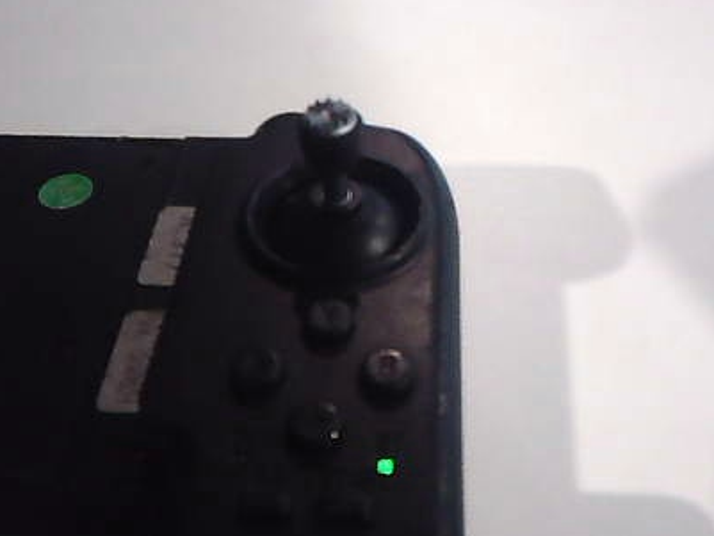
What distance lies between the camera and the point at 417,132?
0.658 feet

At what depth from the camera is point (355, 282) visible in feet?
0.386

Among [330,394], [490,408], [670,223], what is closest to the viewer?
[330,394]

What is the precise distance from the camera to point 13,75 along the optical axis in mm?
221

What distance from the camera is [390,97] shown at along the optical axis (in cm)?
20.9

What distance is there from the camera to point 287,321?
0.374ft

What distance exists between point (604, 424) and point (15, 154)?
0.411ft

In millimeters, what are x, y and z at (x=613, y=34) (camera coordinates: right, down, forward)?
(70, -63, 221)

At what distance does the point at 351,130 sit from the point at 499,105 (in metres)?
0.099

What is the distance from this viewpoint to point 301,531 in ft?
0.305

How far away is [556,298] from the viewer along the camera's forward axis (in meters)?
0.167

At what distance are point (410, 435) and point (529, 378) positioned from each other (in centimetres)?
6.1

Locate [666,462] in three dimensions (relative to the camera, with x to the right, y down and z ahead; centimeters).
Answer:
(5.5, 3.5, 14.4)

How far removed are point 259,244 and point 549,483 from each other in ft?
0.222

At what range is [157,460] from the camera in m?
0.105

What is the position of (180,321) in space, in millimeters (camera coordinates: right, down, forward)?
(-26, 8, 118)

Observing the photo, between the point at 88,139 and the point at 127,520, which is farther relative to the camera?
the point at 88,139

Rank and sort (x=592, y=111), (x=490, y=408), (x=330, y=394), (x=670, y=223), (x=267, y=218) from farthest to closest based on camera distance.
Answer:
1. (x=592, y=111)
2. (x=670, y=223)
3. (x=490, y=408)
4. (x=267, y=218)
5. (x=330, y=394)

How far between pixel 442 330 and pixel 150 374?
42 mm

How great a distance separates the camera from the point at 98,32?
0.231 m

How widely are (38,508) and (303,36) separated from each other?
15.2 cm

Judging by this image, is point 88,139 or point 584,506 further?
point 88,139
